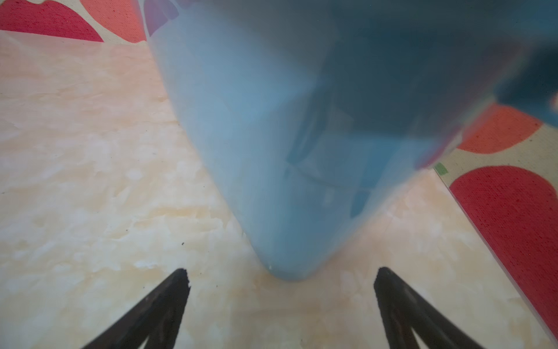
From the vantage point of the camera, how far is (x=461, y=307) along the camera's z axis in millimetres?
162

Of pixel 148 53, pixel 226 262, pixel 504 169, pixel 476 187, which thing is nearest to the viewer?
pixel 226 262

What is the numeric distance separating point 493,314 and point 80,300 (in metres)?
0.317

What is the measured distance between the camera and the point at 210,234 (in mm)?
174

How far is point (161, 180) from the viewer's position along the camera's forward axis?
0.203m

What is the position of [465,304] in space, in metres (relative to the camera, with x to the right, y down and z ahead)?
(0.154, 0.109, 0.164)

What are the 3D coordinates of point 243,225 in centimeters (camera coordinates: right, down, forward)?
(-3.4, 4.9, 17.4)

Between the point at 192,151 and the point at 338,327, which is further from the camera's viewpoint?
the point at 192,151

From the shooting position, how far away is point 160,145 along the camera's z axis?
0.763 ft

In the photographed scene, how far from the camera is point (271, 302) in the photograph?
5.80 inches

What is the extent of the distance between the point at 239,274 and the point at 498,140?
0.354m

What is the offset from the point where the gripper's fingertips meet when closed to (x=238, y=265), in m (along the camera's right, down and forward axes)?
(-0.035, 0.026, 0.066)

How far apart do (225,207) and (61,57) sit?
402 millimetres

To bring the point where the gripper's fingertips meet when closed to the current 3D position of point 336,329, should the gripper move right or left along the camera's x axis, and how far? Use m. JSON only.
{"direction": "right", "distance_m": 0.040}

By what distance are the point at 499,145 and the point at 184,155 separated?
399mm

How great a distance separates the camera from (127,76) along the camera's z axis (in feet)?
1.046

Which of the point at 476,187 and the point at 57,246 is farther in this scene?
the point at 476,187

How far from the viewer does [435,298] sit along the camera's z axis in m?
0.164

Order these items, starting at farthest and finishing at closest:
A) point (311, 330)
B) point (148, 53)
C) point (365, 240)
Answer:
point (148, 53) > point (365, 240) > point (311, 330)

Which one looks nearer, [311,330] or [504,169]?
[311,330]

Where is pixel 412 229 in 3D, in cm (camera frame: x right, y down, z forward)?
(13.6, 6.1, 20.3)

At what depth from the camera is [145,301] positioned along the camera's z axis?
0.070m

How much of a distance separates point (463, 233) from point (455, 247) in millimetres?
24

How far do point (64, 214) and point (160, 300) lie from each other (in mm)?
174

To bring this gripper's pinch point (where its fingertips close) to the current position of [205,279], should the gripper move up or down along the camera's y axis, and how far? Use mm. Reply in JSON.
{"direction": "down", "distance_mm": 32}

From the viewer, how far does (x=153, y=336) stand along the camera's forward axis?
7.5cm

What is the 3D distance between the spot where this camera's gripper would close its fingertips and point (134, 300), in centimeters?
11.9
